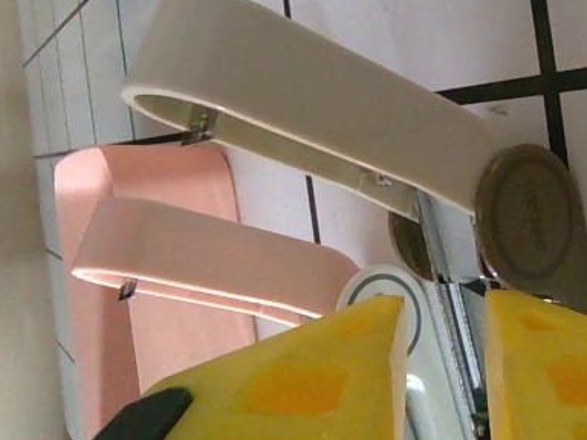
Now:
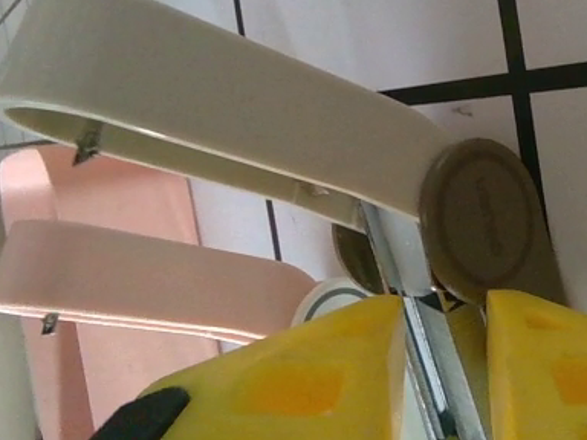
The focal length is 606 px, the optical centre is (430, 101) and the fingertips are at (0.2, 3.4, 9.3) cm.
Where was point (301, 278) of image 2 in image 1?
[346, 263]
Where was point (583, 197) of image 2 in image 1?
out of view
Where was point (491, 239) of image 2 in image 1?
[536, 235]
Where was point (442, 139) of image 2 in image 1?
[497, 143]
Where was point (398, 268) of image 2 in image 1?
[446, 256]
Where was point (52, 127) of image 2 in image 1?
[171, 113]
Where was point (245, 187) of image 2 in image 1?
[321, 174]
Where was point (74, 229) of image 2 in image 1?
[150, 206]
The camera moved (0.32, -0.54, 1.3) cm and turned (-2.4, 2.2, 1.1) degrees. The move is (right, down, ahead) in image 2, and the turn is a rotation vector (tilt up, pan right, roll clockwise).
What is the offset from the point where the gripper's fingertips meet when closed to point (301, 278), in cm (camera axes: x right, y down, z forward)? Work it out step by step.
Match in image 1: (346, 263)
Lens distortion: small
Corrected for the turn = (346, 263) rotated by (2.4, -2.2, -1.1) degrees = (326, 239)
Disparity in y = 239 - 278 = -39 px
Pixels from centre = 239 - 101 = 138 px
Depth = (focal length * move down - pixels from centre * move ahead) / disparity = (606 * (-0.54) - 138 * 1.3) / (-39) = (-327.24 - 179.4) / (-39) = -506.64 / (-39) = 13.0 cm
Right of the camera = (x - centre x) * depth / focal length = (301 - 430) * 13.0 / 606 = -2.8 cm
Down from the camera = (y - centre y) * depth / focal length = (278 - 101) * 13.0 / 606 = 3.8 cm
Offset = (right, down, depth) - fingertips = (-2.8, 3.8, 13.0) - (0.2, 3.4, 9.3) = (-3.0, 0.4, 3.7) cm
If I closed now, would that point be between the fingertips? no
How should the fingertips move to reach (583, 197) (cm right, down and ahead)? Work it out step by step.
Match in image 1: out of view, so can't triangulate
Estimated depth: about 9.8 cm
Right of the camera = (x - centre x) * depth / focal length = (583 - 430) * 9.8 / 606 = 2.5 cm
Down from the camera = (y - centre y) * depth / focal length = (197 - 101) * 9.8 / 606 = 1.6 cm
Offset = (right, down, depth) - fingertips = (2.5, 1.6, 9.8) - (0.2, 3.4, 9.3) = (2.3, -1.8, 0.5) cm
If I closed now, would that point be between the fingertips? maybe
